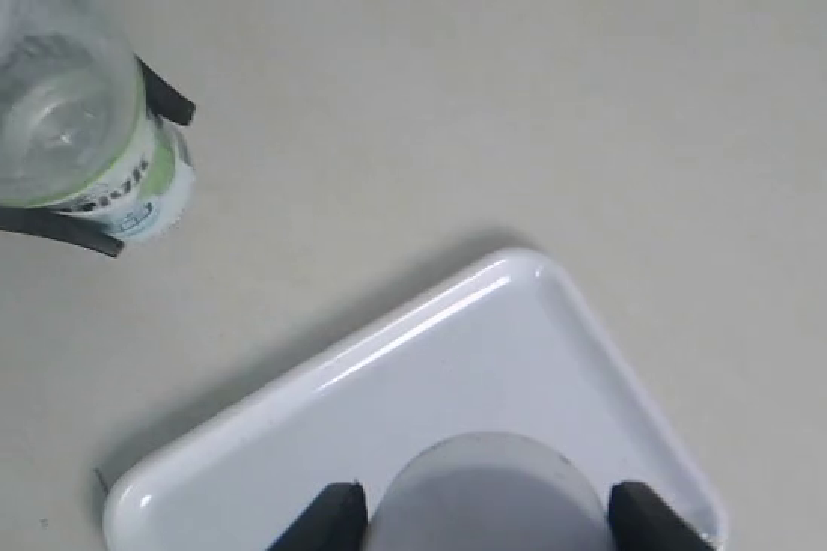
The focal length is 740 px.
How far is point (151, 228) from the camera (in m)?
0.35
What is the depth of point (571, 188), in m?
0.41
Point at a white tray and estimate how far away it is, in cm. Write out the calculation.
Location: (500, 350)
Opposite edges: (130, 472), (646, 394)
Apparent size = √((646 - 130)² + (472 - 394)²) = 522 px
Physical size ≈ 25.8 cm
Depth = focal length · physical size / apparent size = 740 · 25.8 / 522 = 36.6 cm
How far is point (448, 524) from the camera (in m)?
0.11
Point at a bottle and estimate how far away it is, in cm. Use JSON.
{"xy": [85, 151], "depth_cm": 25.0}
